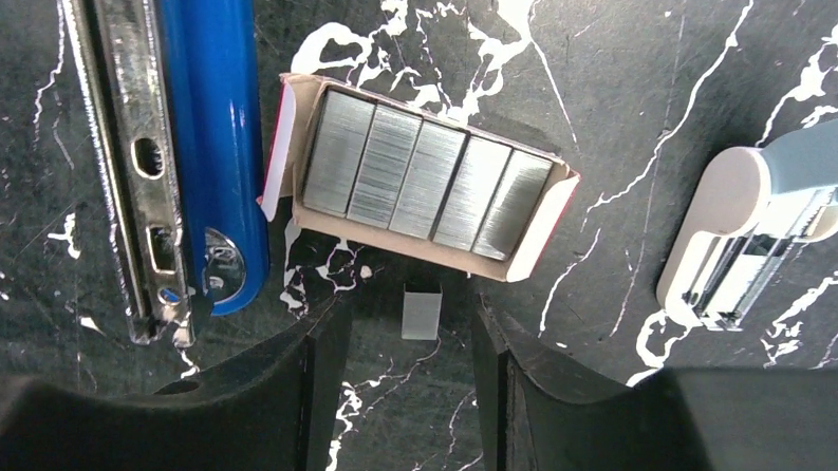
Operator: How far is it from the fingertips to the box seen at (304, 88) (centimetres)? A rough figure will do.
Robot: 7cm
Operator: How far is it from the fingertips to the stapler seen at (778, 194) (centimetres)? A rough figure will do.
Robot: 11cm
